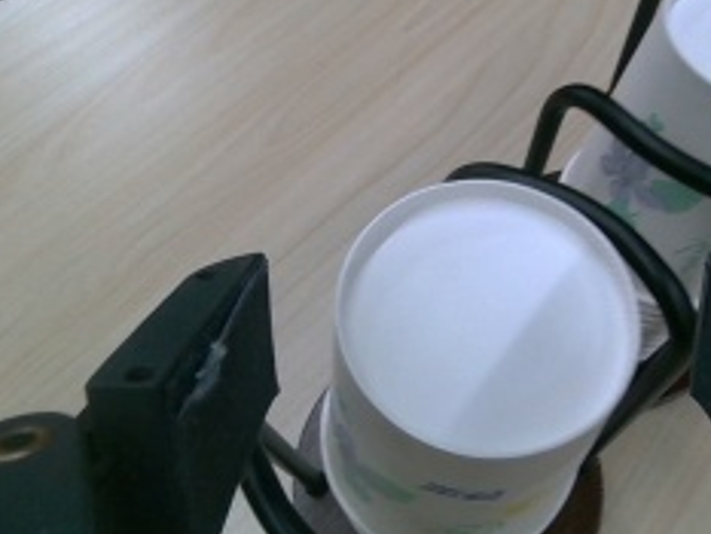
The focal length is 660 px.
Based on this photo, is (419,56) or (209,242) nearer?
(209,242)

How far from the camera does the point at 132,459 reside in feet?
0.232

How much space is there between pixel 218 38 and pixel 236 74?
0.029m

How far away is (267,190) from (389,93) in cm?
8.0

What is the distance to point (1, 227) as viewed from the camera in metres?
0.302

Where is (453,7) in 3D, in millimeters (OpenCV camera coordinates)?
(54, -141, 354)

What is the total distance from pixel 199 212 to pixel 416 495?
0.646 ft

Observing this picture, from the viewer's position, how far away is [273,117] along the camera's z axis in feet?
1.061

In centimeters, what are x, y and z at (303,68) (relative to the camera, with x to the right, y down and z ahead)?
(-2.5, -10.0, 33.7)

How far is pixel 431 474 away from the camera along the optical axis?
125mm

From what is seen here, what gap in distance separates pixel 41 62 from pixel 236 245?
0.506 feet

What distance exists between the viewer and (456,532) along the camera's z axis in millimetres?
147

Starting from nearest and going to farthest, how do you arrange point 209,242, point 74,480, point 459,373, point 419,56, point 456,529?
point 74,480, point 459,373, point 456,529, point 209,242, point 419,56

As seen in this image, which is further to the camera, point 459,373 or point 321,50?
point 321,50

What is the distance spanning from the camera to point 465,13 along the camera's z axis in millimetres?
351

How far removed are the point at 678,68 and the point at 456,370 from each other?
91mm

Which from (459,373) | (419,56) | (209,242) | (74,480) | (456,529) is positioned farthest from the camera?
(419,56)

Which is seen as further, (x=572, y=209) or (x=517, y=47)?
(x=517, y=47)

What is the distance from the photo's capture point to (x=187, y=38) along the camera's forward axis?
1.157 feet

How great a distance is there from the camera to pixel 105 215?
0.992ft

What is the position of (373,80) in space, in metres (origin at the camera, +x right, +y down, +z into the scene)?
(0.010, -0.093, 0.331)

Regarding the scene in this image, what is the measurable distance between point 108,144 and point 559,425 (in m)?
0.270

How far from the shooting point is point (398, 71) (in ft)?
1.093
